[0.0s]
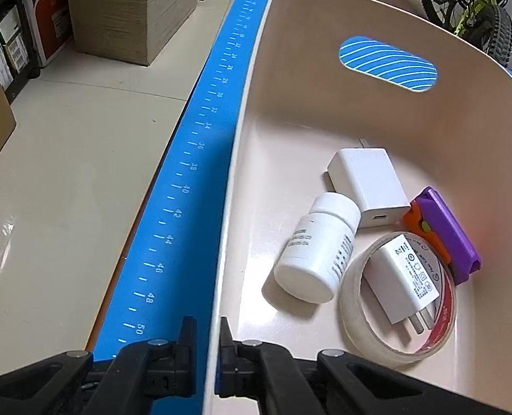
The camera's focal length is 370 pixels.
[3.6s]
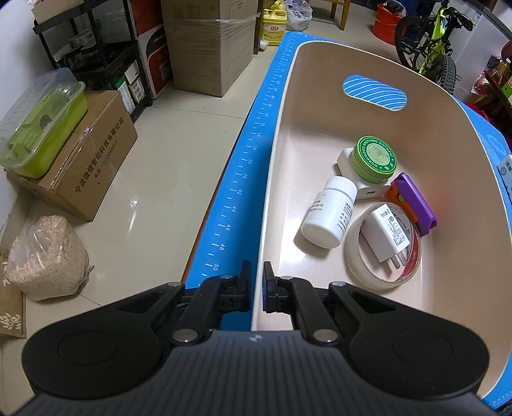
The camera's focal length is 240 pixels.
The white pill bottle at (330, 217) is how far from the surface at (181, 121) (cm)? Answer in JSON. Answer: {"answer_cm": 83.4}
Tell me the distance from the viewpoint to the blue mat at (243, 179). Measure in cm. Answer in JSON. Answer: {"answer_cm": 25.1}
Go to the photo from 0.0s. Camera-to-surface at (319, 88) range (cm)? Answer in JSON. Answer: {"answer_cm": 27.0}
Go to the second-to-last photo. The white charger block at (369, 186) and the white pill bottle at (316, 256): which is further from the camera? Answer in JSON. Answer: {"answer": "white charger block"}
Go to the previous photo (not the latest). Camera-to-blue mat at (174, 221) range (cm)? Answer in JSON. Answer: {"answer_cm": 24.0}
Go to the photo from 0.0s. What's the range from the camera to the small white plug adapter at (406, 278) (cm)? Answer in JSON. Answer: {"answer_cm": 20.5}
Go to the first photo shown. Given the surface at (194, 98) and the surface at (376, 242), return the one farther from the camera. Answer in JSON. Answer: {"answer": "surface at (194, 98)"}
